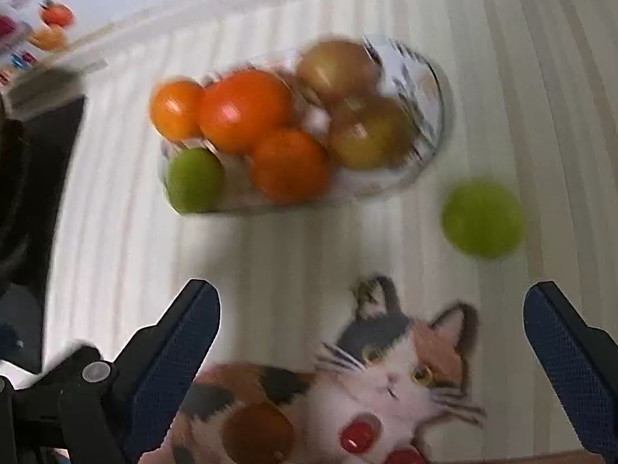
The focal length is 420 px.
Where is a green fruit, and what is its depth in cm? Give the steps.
Location: (195, 179)
Edges: (194, 146), (194, 214)
Size in pixels = 214 - 146 = 68 px
Actual size ≈ 5.7 cm
Distance = focal length * actual size / size in pixels = 420 * 5.7 / 68 = 35.2 cm
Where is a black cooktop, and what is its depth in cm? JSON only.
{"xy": [51, 184], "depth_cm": 45.4}
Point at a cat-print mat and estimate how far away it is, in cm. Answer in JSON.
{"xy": [367, 394], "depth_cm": 28.4}
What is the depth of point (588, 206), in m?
0.299
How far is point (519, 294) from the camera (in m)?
0.288
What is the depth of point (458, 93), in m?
0.365
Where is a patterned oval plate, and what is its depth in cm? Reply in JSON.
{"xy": [427, 110], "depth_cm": 34.1}
